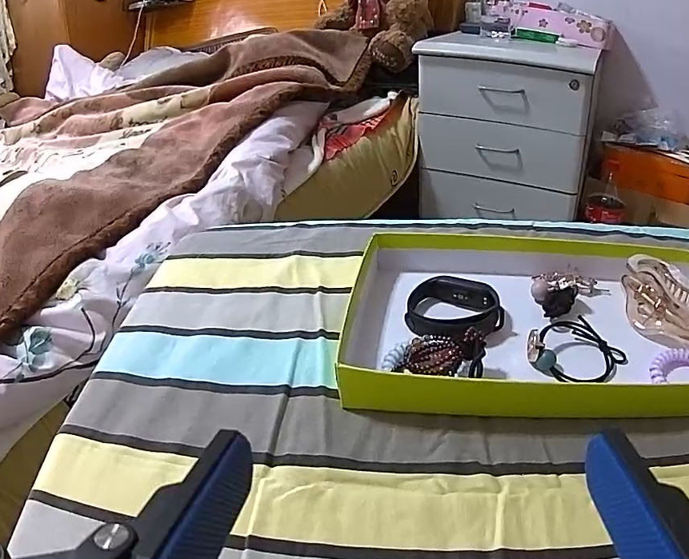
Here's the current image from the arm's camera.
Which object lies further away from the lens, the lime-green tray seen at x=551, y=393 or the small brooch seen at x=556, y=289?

The small brooch

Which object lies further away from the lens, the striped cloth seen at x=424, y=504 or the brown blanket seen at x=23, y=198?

The brown blanket

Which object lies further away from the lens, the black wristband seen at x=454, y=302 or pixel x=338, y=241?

Pixel x=338, y=241

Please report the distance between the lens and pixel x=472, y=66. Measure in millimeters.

968mm

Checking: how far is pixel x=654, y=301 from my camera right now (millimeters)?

289mm

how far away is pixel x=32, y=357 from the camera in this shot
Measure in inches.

18.0in

